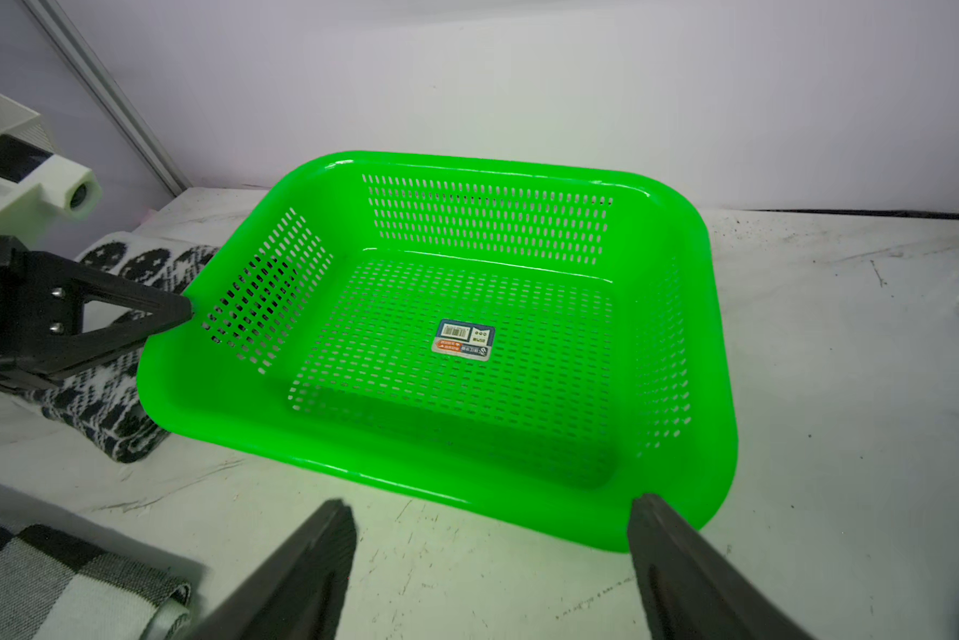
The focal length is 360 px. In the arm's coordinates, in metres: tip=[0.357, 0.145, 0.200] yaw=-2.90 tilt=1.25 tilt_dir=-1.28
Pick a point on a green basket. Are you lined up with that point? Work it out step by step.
Green basket: pixel (560, 406)
Going straight down, the gripper lands at: (527, 623)
Offset right in the image ≈ 0.036 m
Offset up in the image ≈ 0.131 m
Image right, in the arm's axes = (cos(yaw), sin(yaw)) = (cos(-2.90), sin(-2.90)) = (-0.971, -0.239)
Image up, in the arm's axes = (-sin(yaw), cos(yaw)) = (0.239, -0.971)
Move = offset right × image right + offset up × image up = 0.036 × (-0.971, -0.239) + 0.131 × (0.239, -0.971) = (-0.004, -0.136) m
Target = tip + move = (0.357, 0.145) + (-0.004, -0.136) = (0.353, 0.009) m
Distance to move = √((-0.004)² + (-0.136)²) = 0.136 m
Lined up (within 0.02 m)? 0.136 ≥ 0.02, so no
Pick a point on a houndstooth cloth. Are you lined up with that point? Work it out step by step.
Houndstooth cloth: pixel (96, 402)
Going straight down, the gripper lands at: (527, 623)
Offset right in the image ≈ -0.372 m
Offset up in the image ≈ 0.140 m
Image right, in the arm's axes = (cos(yaw), sin(yaw)) = (cos(-2.90), sin(-2.90)) = (-0.971, -0.239)
Image up, in the arm's axes = (-sin(yaw), cos(yaw)) = (0.239, -0.971)
Move = offset right × image right + offset up × image up = -0.372 × (-0.971, -0.239) + 0.140 × (0.239, -0.971) = (0.395, -0.047) m
Target = tip + move = (0.357, 0.145) + (0.395, -0.047) = (0.752, 0.098) m
Distance to move = √(0.395² + (-0.047)²) = 0.398 m
Lined up (within 0.02 m)? 0.398 ≥ 0.02, so no
